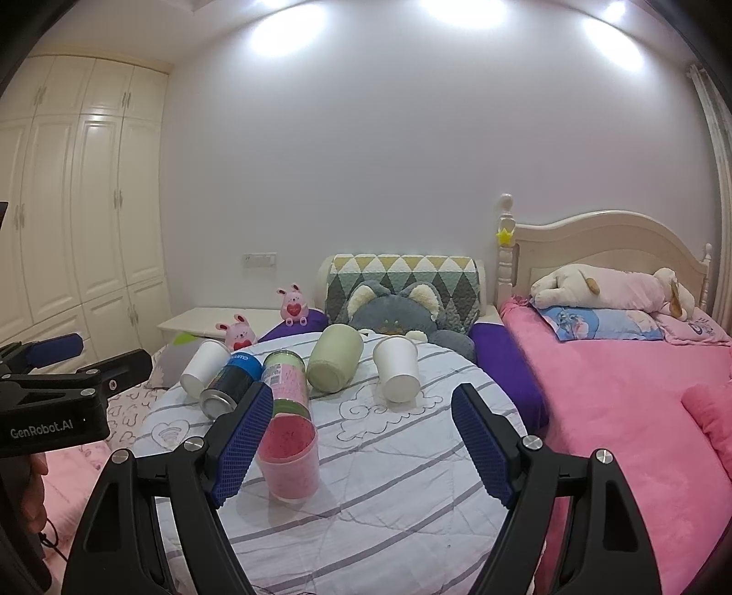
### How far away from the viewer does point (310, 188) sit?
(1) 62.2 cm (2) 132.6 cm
2

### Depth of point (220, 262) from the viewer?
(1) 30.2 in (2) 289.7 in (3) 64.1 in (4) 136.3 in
3

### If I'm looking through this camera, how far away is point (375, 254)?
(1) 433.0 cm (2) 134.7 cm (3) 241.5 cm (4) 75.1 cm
2

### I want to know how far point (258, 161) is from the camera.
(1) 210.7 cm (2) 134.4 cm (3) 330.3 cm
2

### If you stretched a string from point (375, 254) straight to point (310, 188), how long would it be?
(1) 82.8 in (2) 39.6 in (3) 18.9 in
3

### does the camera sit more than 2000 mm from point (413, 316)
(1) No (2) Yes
1

